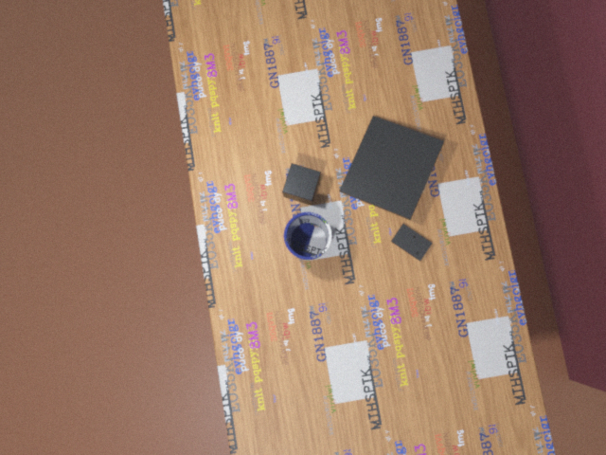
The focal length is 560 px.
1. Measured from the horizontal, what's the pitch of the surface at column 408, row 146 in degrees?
10°.
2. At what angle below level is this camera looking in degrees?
83°.
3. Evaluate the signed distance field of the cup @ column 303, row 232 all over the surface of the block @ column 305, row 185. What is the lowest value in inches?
1.0 inches.
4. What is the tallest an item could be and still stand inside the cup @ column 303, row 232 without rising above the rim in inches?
3.2 inches.
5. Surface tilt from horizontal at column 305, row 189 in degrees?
0°.
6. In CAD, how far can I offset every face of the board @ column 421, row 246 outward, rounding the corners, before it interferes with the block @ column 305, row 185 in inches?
6.4 inches.
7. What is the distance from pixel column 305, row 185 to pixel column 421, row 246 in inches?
9.7 inches.
